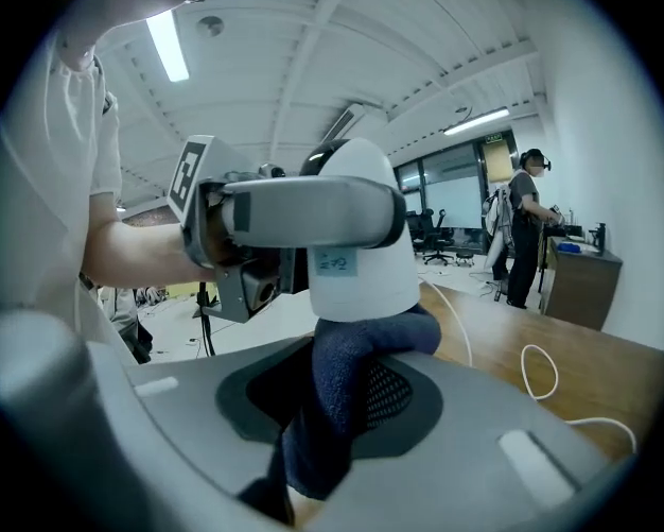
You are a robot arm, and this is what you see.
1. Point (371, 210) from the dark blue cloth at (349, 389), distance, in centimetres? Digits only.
10.0
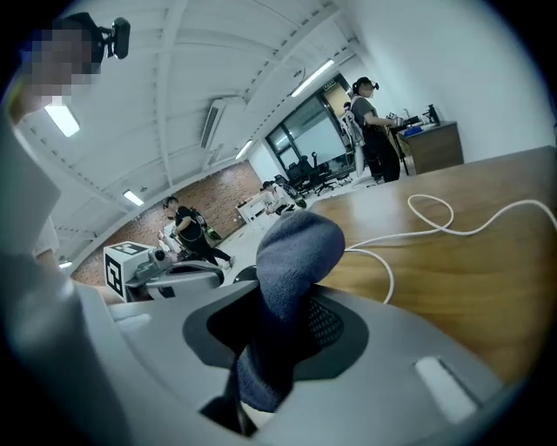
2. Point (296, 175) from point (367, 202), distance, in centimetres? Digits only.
454.9
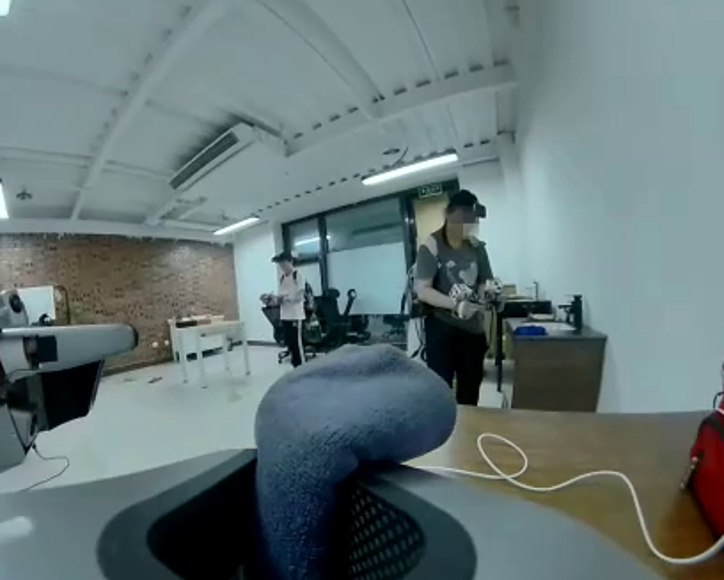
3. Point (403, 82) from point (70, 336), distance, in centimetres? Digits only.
307.4
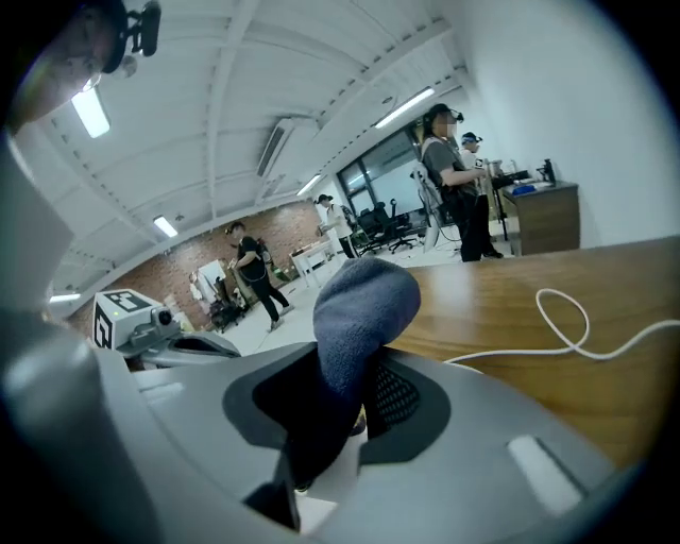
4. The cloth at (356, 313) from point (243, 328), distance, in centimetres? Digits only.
351.0
